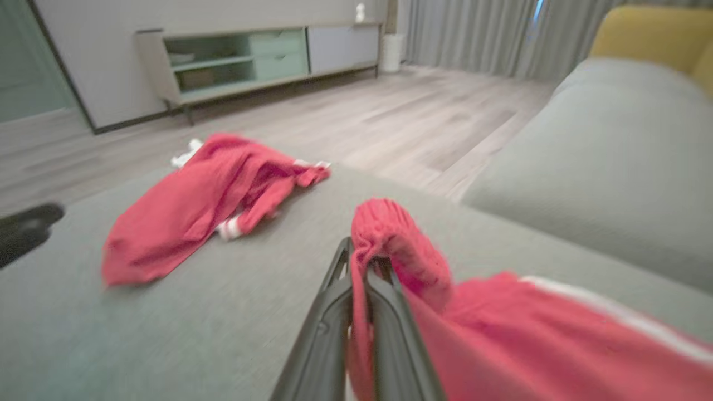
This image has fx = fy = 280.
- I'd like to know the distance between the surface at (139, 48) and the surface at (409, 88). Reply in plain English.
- About 6.5 ft apart.
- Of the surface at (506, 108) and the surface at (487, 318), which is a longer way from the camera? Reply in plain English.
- The surface at (506, 108) is the farther one.
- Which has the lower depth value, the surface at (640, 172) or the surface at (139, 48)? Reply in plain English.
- Pretty sure it's the surface at (640, 172).
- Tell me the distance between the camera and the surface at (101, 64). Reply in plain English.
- Estimated at 4.9 ft.
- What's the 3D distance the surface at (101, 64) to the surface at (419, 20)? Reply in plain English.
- I get 10.4 ft.
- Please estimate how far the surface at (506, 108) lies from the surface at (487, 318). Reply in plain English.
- Around 7.2 ft, point to point.
